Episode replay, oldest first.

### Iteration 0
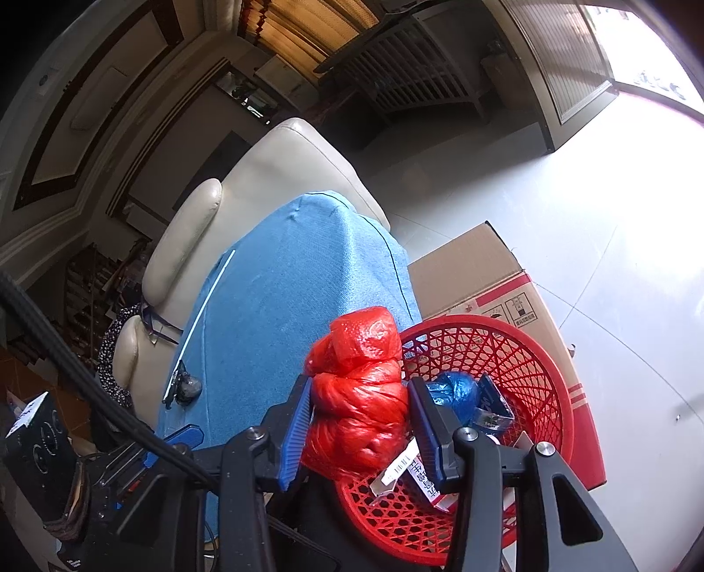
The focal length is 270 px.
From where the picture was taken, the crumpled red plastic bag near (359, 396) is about ten centimetres away.
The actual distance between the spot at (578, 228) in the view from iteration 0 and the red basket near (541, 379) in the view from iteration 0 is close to ninety centimetres.

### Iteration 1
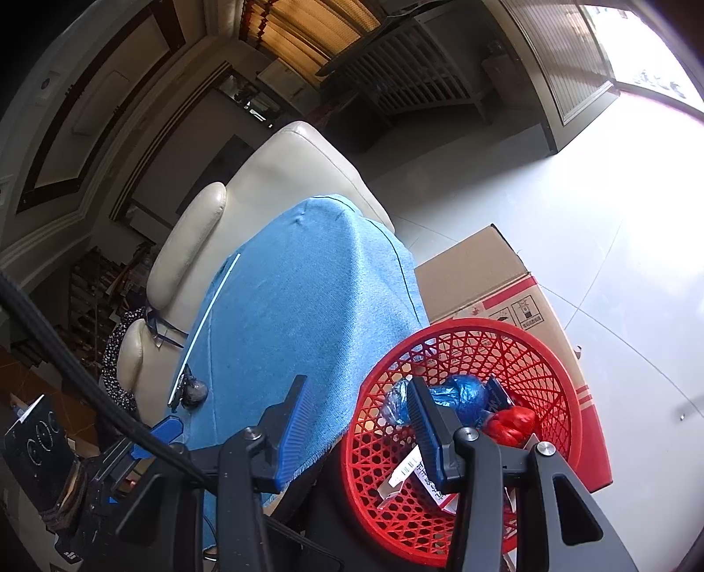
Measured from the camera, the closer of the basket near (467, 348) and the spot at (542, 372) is the spot at (542, 372).

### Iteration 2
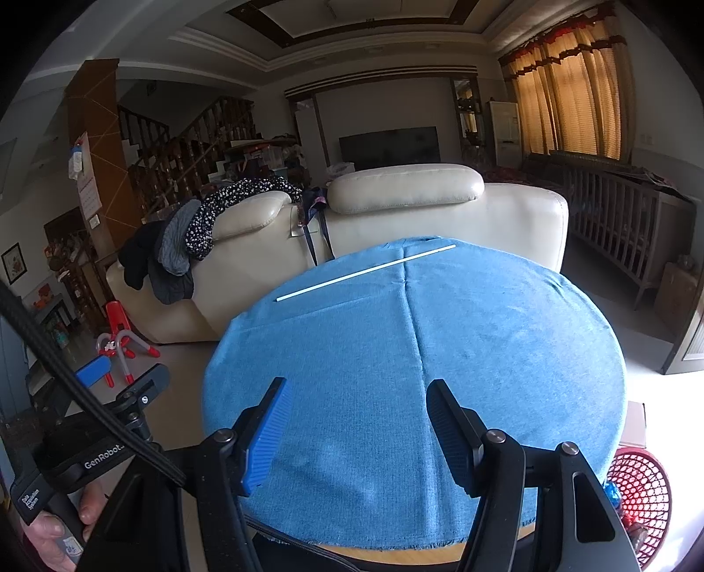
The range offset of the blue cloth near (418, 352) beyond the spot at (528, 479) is forty centimetres.
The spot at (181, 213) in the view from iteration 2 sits ninety-seven centimetres from the camera.
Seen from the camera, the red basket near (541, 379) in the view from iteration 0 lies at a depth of nineteen centimetres.
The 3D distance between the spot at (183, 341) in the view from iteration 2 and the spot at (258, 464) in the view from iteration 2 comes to one hundred ninety centimetres.
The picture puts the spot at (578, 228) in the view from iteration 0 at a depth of seventy centimetres.
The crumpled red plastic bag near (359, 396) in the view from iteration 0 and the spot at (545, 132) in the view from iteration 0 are one hundred forty-three centimetres apart.
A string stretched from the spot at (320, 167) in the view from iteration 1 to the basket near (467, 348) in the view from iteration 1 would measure eighty-two centimetres.
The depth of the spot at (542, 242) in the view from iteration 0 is eighty centimetres.
